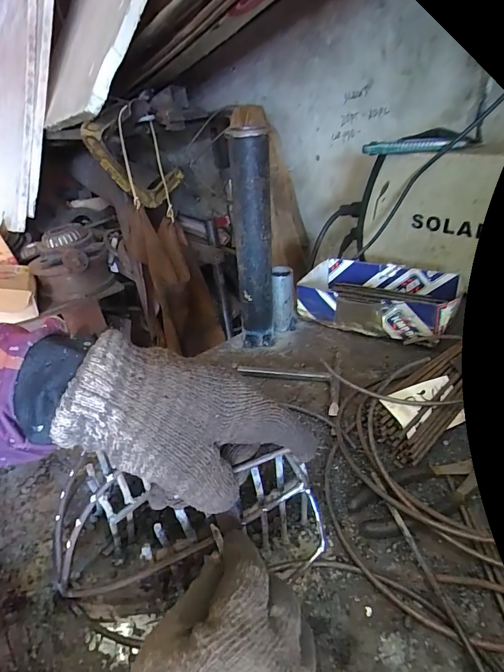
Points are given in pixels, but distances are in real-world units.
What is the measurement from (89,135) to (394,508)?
3.266ft

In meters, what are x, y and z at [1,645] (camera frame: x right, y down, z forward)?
(-0.181, 0.223, 0.273)

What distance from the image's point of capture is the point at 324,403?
0.480 meters

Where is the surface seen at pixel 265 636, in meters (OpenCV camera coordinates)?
(0.006, 0.147, 0.185)

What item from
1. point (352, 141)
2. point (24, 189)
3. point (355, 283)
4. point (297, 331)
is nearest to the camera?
point (297, 331)

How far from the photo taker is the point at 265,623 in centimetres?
19.0

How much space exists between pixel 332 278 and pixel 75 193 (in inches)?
60.87

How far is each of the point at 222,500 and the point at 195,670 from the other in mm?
78

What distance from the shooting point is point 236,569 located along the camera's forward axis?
212mm

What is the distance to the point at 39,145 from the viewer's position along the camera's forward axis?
1.254 metres

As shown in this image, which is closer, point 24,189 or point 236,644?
point 236,644

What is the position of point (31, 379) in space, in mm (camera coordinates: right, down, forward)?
(-115, 22, 197)

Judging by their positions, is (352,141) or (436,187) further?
(352,141)

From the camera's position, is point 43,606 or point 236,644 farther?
point 43,606

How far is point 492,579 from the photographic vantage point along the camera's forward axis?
0.289m

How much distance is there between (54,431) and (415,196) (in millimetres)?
671

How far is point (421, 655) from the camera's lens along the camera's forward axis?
0.261 m

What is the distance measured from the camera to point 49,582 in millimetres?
311

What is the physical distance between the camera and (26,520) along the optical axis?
0.359 m

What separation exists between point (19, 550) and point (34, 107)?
1.344m

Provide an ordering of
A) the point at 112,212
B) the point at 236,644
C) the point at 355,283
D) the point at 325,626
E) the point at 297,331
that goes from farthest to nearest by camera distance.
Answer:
the point at 112,212 > the point at 355,283 > the point at 297,331 > the point at 325,626 > the point at 236,644

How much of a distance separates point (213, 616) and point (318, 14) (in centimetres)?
120.6

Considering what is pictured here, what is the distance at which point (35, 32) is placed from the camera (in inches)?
45.33
